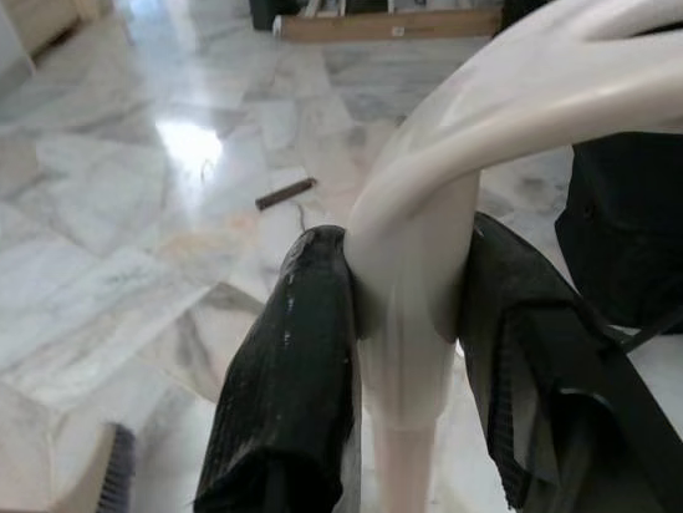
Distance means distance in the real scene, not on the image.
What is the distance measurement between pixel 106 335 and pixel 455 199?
1156 mm

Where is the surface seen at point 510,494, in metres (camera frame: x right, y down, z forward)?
(0.026, 0.037, 0.077)

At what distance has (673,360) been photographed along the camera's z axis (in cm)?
91.7

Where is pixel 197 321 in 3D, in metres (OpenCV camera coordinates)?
(-0.311, 0.142, 1.096)

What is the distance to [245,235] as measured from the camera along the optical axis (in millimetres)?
1294

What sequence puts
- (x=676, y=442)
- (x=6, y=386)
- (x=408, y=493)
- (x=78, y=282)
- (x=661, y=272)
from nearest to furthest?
(x=676, y=442), (x=408, y=493), (x=661, y=272), (x=6, y=386), (x=78, y=282)

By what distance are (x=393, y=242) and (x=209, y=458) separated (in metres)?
0.038

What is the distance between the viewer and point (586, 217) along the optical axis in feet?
3.321

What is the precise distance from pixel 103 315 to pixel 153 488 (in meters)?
0.443

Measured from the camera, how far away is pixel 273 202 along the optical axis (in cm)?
139.0

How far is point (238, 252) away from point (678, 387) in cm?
96.7

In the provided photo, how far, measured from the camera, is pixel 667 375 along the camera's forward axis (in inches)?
35.33

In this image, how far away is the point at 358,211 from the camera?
0.077m

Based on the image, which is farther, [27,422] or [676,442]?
[27,422]

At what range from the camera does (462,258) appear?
7.9cm

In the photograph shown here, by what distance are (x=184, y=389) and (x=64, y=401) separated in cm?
23.2

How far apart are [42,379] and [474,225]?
114.9 cm

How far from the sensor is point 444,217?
0.071m

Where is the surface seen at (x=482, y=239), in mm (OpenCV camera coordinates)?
(23, -3, 83)

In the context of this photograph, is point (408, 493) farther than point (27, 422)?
No

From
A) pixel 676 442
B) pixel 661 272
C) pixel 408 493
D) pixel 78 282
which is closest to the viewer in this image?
pixel 676 442

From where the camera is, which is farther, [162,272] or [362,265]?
[162,272]

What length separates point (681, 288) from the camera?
0.860 metres
